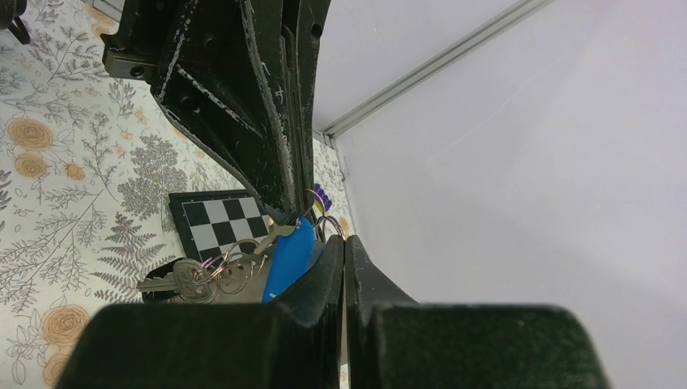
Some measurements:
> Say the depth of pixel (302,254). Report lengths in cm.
roughly 15.2cm
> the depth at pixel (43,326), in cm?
roughly 32.7cm
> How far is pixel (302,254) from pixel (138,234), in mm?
roughly 373mm
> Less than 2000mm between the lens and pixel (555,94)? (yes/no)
yes
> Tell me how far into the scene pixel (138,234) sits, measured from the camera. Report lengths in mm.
roughly 435mm
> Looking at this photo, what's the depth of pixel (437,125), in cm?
roughly 86.2cm
